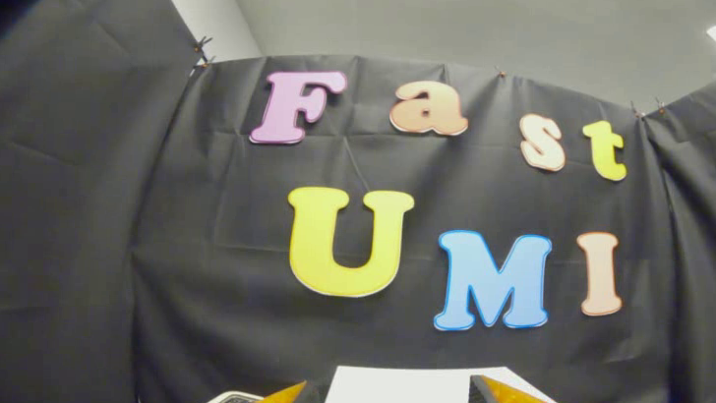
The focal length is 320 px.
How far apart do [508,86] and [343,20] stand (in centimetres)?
180.8

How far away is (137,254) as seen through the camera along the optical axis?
2.556ft

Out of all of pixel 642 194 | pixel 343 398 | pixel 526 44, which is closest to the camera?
pixel 343 398

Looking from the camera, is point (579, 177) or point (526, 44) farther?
point (526, 44)

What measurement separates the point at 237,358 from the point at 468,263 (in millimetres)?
726

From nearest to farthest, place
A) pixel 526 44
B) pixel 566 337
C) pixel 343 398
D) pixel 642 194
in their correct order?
pixel 343 398 < pixel 566 337 < pixel 642 194 < pixel 526 44

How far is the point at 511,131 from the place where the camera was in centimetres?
98.9

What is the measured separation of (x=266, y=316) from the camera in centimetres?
77.0

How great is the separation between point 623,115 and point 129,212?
1.970 m

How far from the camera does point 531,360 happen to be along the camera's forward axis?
722mm

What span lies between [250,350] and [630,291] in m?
1.268

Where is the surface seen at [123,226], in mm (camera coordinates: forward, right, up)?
(741, -699, -52)

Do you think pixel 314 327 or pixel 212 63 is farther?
pixel 212 63

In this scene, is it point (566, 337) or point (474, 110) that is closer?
point (566, 337)

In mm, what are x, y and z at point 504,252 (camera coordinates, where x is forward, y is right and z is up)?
(843, 430, -162)

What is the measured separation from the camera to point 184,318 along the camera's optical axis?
74.8 cm

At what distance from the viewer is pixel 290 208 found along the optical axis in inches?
34.70

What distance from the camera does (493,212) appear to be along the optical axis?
0.886 metres

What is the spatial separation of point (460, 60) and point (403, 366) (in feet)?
8.386

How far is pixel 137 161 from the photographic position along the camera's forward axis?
2.627 ft

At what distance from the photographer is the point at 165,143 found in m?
0.913

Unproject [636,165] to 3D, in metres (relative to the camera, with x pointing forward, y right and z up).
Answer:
(0.943, 1.166, 0.233)

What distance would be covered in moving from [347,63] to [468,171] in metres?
0.676
